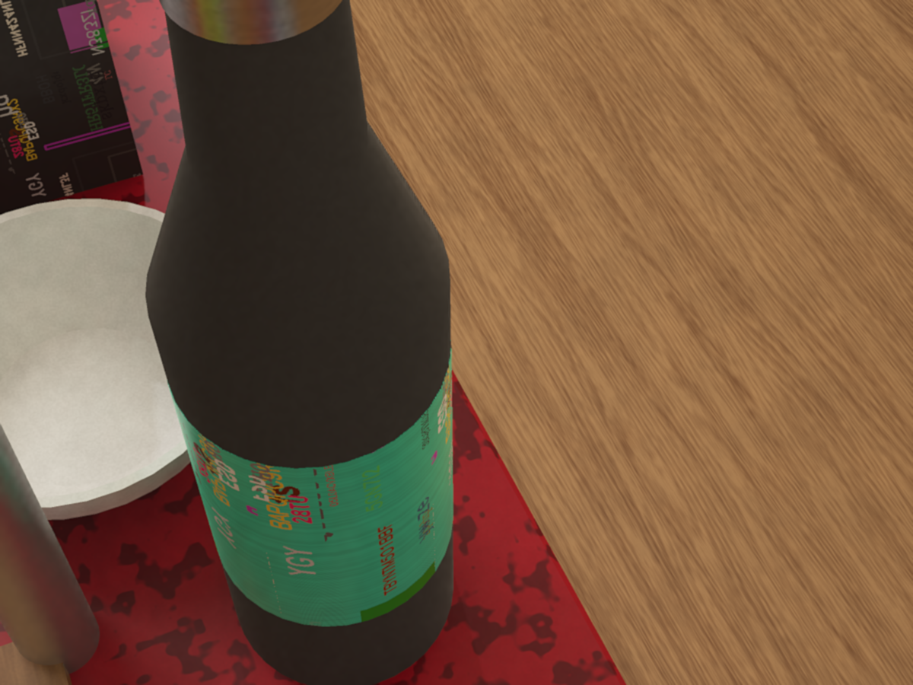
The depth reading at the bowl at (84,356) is 44.0 centimetres.
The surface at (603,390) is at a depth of 155.5 centimetres.
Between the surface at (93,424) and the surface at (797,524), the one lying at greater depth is the surface at (797,524).
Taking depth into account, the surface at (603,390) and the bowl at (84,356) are 114.8 centimetres apart.
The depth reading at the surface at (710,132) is 177.0 centimetres.
